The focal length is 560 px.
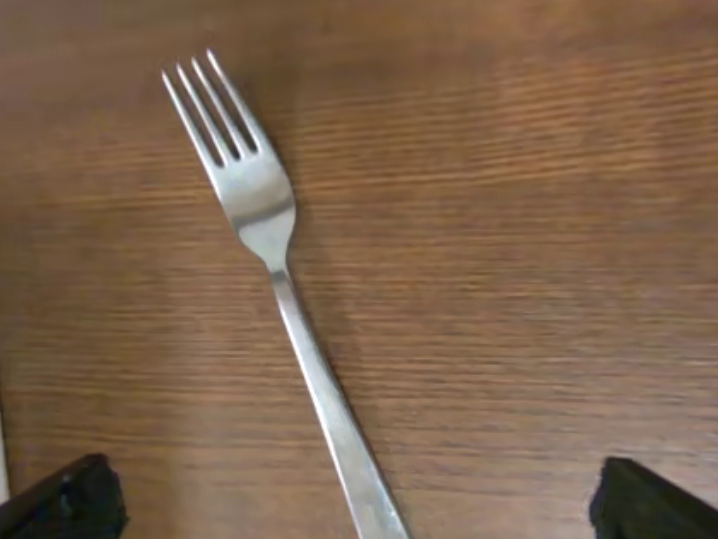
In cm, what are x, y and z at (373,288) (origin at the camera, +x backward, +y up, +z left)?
(-19.3, -0.7, -0.5)

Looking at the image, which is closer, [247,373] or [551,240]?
[551,240]

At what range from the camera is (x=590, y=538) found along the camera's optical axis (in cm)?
17.8

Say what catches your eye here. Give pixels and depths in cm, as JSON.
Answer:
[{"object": "loose fork", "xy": [293, 310], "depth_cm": 19.7}, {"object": "bench", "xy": [633, 231], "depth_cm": 17.5}]

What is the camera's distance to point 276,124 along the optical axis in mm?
199

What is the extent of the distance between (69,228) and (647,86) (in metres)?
0.214

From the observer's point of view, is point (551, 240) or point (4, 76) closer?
point (551, 240)

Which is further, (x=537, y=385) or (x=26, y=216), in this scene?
(x=26, y=216)

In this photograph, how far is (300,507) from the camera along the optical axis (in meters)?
0.200

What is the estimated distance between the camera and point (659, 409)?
174 millimetres

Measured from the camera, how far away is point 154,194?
210 mm

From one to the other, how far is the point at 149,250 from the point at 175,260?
1.2 centimetres

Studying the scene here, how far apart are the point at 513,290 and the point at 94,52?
0.181m

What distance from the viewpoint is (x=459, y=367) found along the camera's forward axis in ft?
0.614

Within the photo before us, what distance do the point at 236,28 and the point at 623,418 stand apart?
0.617ft

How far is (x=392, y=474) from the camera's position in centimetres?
19.3

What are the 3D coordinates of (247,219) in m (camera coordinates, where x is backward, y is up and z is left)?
(-0.200, 0.018, 0.040)

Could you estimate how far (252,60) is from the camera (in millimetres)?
200
